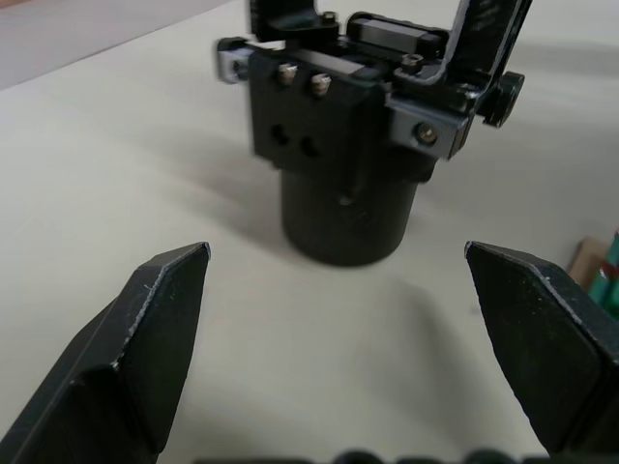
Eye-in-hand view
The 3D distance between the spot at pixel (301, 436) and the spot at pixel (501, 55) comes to 10.0 centimetres.
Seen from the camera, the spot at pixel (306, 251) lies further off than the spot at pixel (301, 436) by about 4.5 centimetres.
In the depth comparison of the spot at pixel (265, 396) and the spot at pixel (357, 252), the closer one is the spot at pixel (265, 396).
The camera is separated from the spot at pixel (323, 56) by 9.6 centimetres.
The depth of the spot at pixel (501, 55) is 8.3 centimetres.
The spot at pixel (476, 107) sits 8.8 centimetres from the camera.
